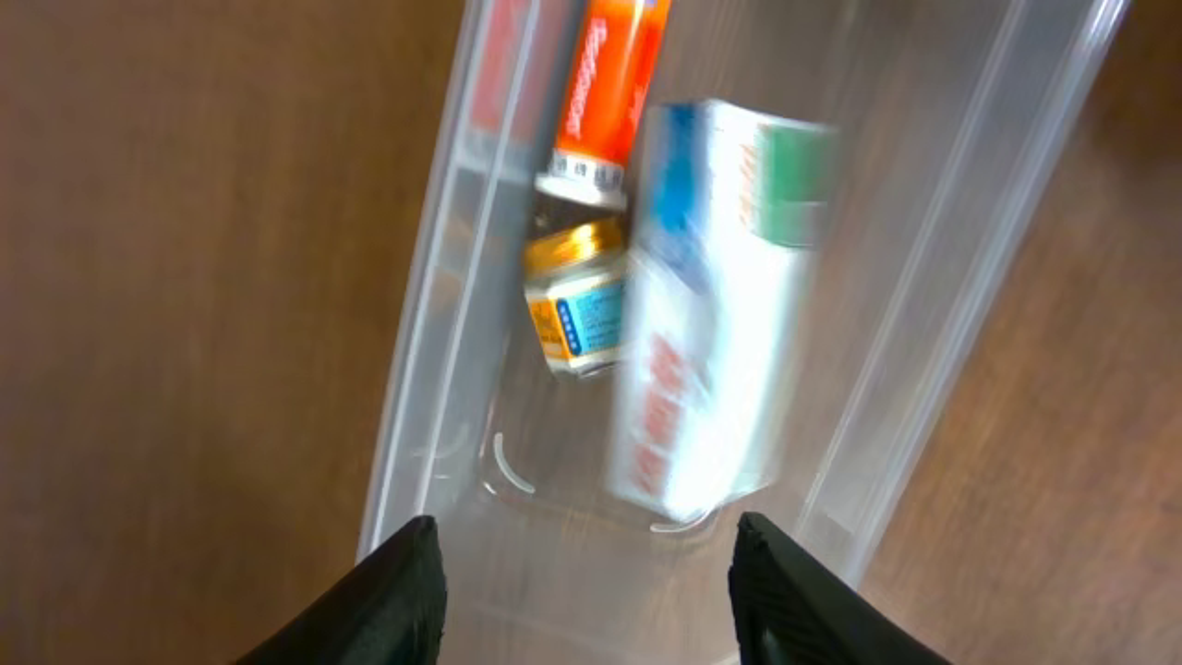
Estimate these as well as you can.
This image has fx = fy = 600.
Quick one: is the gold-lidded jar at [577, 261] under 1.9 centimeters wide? no
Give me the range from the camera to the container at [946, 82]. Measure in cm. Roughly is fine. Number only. 22
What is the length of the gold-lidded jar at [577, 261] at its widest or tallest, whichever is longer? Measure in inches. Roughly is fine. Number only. 2
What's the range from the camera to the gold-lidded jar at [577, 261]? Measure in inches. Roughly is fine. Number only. 8
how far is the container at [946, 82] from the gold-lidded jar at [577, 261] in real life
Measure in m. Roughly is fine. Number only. 0.15
